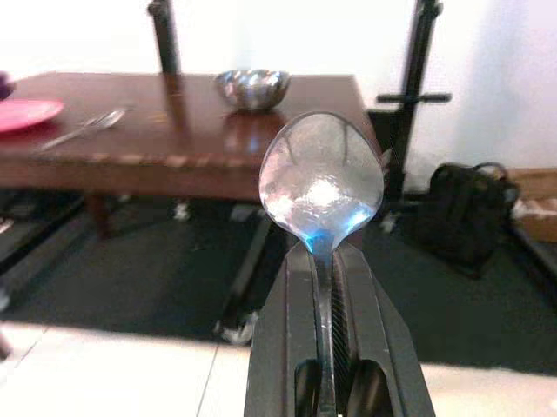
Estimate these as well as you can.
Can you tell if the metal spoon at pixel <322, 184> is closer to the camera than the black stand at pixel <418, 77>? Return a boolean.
true
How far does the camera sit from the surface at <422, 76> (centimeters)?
109.7cm.
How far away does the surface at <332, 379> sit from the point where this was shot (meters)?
About 0.071m.
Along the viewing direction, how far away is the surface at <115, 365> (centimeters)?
About 94.0cm from the camera.
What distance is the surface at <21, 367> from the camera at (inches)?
Roughly 37.0in from the viewpoint.
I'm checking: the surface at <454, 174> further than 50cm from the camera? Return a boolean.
true
